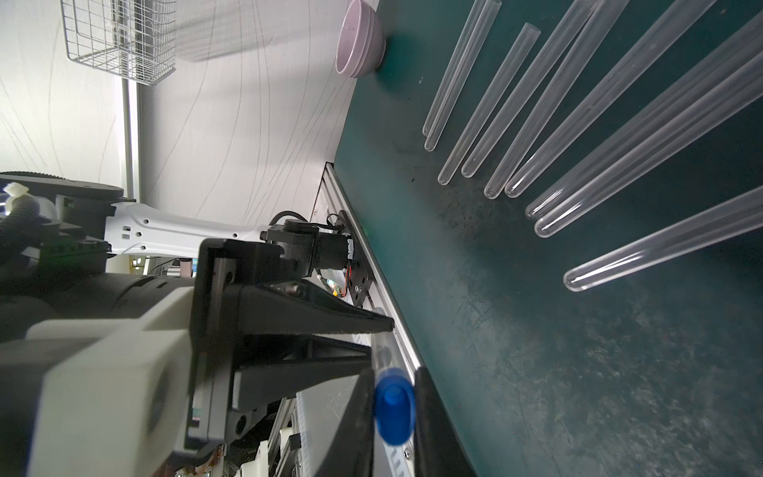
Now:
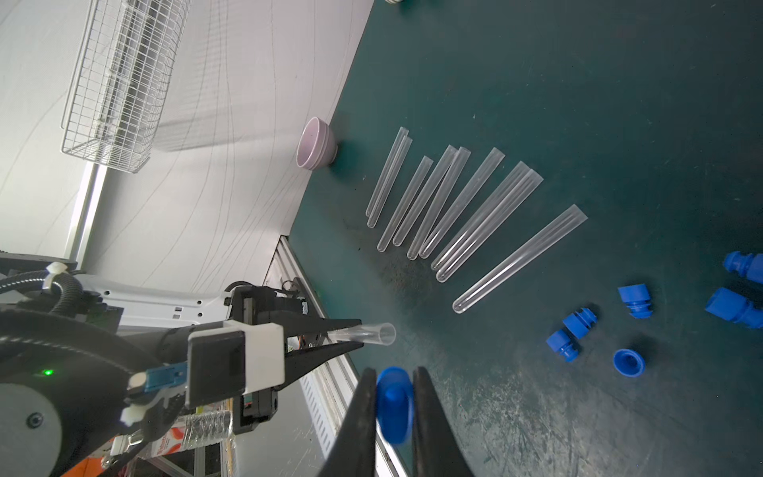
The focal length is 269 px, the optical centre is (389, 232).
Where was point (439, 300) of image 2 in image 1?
[535, 262]
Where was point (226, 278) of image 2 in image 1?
[275, 207]
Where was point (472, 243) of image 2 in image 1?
[615, 174]
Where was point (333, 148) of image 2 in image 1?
[380, 45]
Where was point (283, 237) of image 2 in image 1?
[328, 165]
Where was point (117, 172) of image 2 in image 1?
[146, 88]
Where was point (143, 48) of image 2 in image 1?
out of view
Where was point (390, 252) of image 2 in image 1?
[457, 186]
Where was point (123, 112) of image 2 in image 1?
[136, 10]
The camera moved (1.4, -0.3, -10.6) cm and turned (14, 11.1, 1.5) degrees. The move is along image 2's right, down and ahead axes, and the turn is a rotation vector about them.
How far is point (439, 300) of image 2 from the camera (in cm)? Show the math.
Same point in image 1: (535, 262)
Lens distortion: small
With the camera's turn undone = (535, 262) rotated by (-14, -11.1, -1.5) degrees = (481, 323)
Disparity in x = 481 - 439 = 42 px
Pixels from centre = 481 - 389 = 92 px
Depth = (focal length * move right - pixels from centre * move ahead) / disparity = (269 * 1.4 - 92 * (-10.6)) / 42 = (376.6 - (-975.2)) / 42 = 1351.8 / 42 = 32.2 cm
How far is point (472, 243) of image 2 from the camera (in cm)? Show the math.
Same point in image 1: (615, 174)
Lens distortion: small
With the camera's turn undone = (615, 174) rotated by (-14, -11.1, -1.5) degrees = (533, 239)
Disparity in x = 533 - 472 = 61 px
Pixels from centre = 533 - 389 = 144 px
Depth = (focal length * move right - pixels from centre * move ahead) / disparity = (269 * 1.4 - 144 * (-10.6)) / 61 = (376.6 - (-1526.4)) / 61 = 1903 / 61 = 31.2 cm
